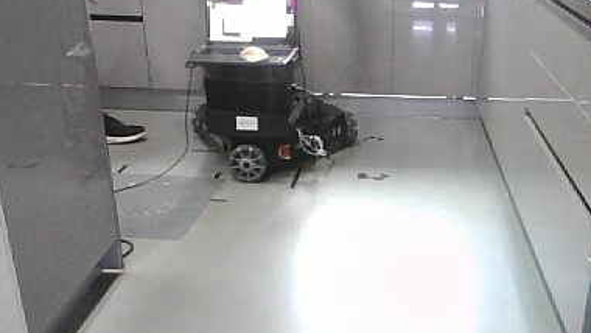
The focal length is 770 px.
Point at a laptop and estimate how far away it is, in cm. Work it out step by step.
Location: (248, 13)
Endpoints: (207, 21), (294, 21)
Apparent size = 294 - 207 = 87 px
Actual size: about 33.1 cm
Depth = focal length * actual size / apparent size = 770 * 33.1 / 87 = 293.0 cm
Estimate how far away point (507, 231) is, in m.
2.594
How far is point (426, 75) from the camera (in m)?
3.835
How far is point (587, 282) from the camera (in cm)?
168.3
